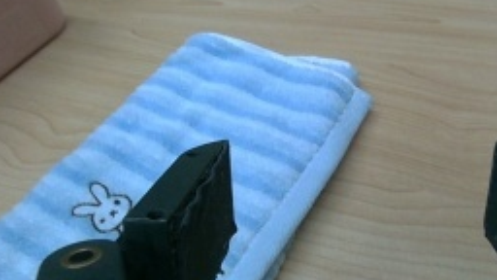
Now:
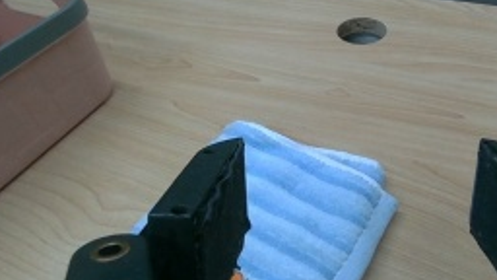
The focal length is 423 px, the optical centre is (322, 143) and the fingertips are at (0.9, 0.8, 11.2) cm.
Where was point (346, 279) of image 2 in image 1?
[318, 169]
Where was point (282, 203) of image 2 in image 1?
[247, 106]
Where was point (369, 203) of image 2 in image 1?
[341, 97]
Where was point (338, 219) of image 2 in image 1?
[307, 115]
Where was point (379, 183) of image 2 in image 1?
[351, 80]
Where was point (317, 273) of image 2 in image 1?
[285, 165]
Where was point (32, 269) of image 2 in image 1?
out of view
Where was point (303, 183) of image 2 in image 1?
[270, 86]
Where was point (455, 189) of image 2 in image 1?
[433, 86]
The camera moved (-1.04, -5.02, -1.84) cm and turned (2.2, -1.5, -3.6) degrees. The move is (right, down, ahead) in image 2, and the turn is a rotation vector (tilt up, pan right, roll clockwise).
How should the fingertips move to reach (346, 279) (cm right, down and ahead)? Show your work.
Match in image 1: (318, 169)
Lens distortion: small
Without the rotation = (318, 169) rotated by (-2.2, 1.5, 3.6) degrees = (327, 185)
Disparity in y = 185 − 279 = -94 px
Pixels from centre = 185 − 143 = 42 px
Depth = (focal length × move down − pixels from centre × move ahead) / disparity = (423 × (-5.02) − 42 × (-1.84)) / (-94) = (-2123.46 − (-77.28)) / (-94) = -2046.18 / (-94) = 21.8 cm
Right of the camera = (x − centre x) × depth / focal length = (346 − 322) × 21.8 / 423 = 1.2 cm
Down from the camera = (y − centre y) × depth / focal length = (279 − 143) × 21.8 / 423 = 7.0 cm
Offset = (right, down, depth) − fingertips = (1.2, 7.0, 21.8) − (0.9, 0.8, 11.2) = (0.3, 6.2, 10.6) cm
If I closed now, would that point be between the fingertips? no
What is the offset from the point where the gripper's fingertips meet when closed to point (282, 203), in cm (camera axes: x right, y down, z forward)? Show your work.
Match in image 1: (247, 106)
Lens distortion: small
Without the rotation = (247, 106) rotated by (-2.2, 1.5, 3.6) degrees = (261, 118)
Disparity in y = 118 − 203 = -85 px
Pixels from centre = 118 − 143 = -25 px
Depth = (focal length × move down − pixels from centre × move ahead) / disparity = (423 × (-5.02) − (-25) × (-1.84)) / (-85) = (-2123.46 − 46) / (-85) = -2169.46 / (-85) = 25.5 cm
Right of the camera = (x − centre x) × depth / focal length = (282 − 322) × 25.5 / 423 = -2.4 cm
Down from the camera = (y − centre y) × depth / focal length = (203 − 143) × 25.5 / 423 = 3.6 cm
Offset = (right, down, depth) − fingertips = (-2.4, 3.6, 25.5) − (0.9, 0.8, 11.2) = (-3.3, 2.8, 14.3) cm
If I closed now, would that point be between the fingertips? no
